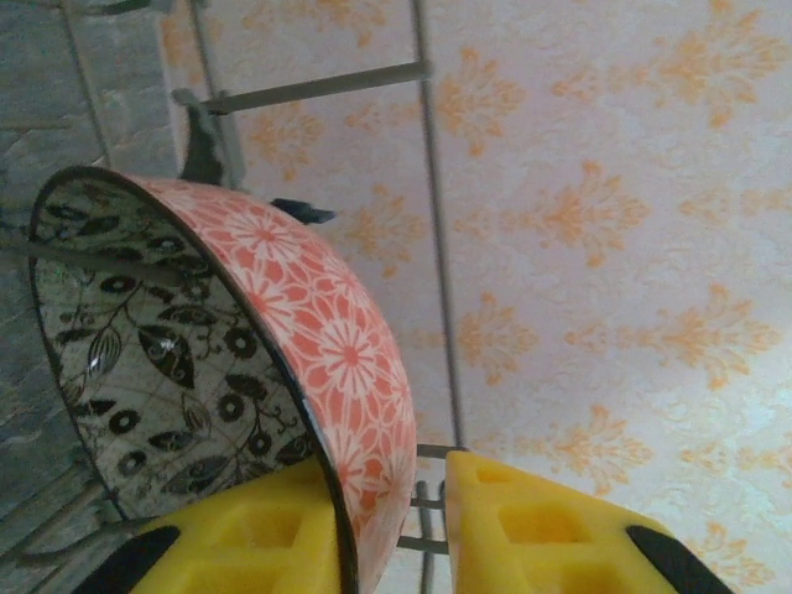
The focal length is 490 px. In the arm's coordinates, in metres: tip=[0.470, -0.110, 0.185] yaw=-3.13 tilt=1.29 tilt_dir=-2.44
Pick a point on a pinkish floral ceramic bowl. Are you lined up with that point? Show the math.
Pinkish floral ceramic bowl: at (207, 384)
Going straight down, the gripper lands at: (402, 474)
Error right in the picture ≈ 0.025 m (as if seen from straight overhead; perspective puts the point's pixel left of the landing spot)
Error up in the picture ≈ 0.018 m
Picture right, in the arm's axes = (cos(yaw), sin(yaw)) = (cos(-3.13), sin(-3.13)) = (-1.000, -0.012)
Picture up, in the arm's axes = (-sin(yaw), cos(yaw)) = (0.012, -1.000)
Move = error right × picture right + error up × picture up = 0.025 × (-1.000, -0.012) + 0.018 × (0.012, -1.000) = (-0.025, -0.018) m
New position = tip + move = (0.470, -0.110) + (-0.025, -0.018) = (0.445, -0.128) m
Length of the move = √((-0.025)² + (-0.018)²) = 0.031 m
Lined up (within 0.02 m)? 0.031 ≥ 0.02, so no
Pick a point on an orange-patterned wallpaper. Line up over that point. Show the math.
Orange-patterned wallpaper: at (616, 130)
Going straight down, the gripper lands at: (402, 474)
Error right in the picture ≈ 0.169 m
Error up in the picture ≈ 0.153 m
Picture right, in the arm's axes = (cos(yaw), sin(yaw)) = (cos(-3.13), sin(-3.13)) = (-1.000, -0.012)
Picture up, in the arm's axes = (-sin(yaw), cos(yaw)) = (0.012, -1.000)
Move = error right × picture right + error up × picture up = 0.169 × (-1.000, -0.012) + 0.153 × (0.012, -1.000) = (-0.167, -0.155) m
New position = tip + move = (0.470, -0.110) + (-0.167, -0.155) = (0.303, -0.265) m
Length of the move = √((-0.167)² + (-0.155)²) = 0.228 m
Lined up to begin with (within 0.02 m)? 0.228 ≥ 0.02, so no
